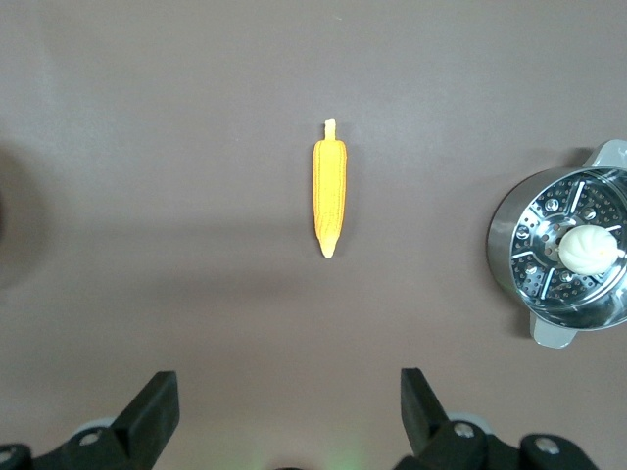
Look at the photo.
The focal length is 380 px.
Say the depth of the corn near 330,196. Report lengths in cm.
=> 56.4 cm, roughly.
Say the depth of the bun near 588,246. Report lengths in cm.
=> 57.0 cm, roughly.
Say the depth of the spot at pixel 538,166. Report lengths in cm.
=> 58.1 cm, roughly.
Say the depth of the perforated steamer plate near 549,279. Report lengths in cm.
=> 61.7 cm, roughly.
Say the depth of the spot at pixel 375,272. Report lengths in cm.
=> 61.9 cm, roughly.
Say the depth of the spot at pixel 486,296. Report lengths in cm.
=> 62.1 cm, roughly.
